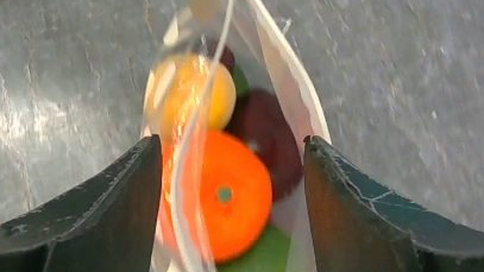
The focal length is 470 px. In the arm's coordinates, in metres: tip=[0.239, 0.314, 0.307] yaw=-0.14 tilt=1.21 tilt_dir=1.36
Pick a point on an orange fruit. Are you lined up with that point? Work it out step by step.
Orange fruit: pixel (220, 196)
Going straight down, the gripper lands at: (193, 183)
Offset right in the picture ≈ 0.016 m
Offset up in the picture ≈ -0.007 m
Picture right, in the arm's axes = (cos(yaw), sin(yaw)) = (cos(-0.14), sin(-0.14)) = (0.990, -0.140)
Picture up, in the arm's axes = (-sin(yaw), cos(yaw)) = (0.140, 0.990)
Move = offset right × picture right + offset up × picture up = 0.016 × (0.990, -0.140) + (-0.007) × (0.140, 0.990) = (0.015, -0.009) m
Goal = tip + move = (0.239, 0.314) + (0.015, -0.009) = (0.254, 0.305) m
Distance to move = √(0.015² + (-0.009)²) = 0.017 m
Lined up (within 0.02 m)? 0.017 < 0.02, so yes
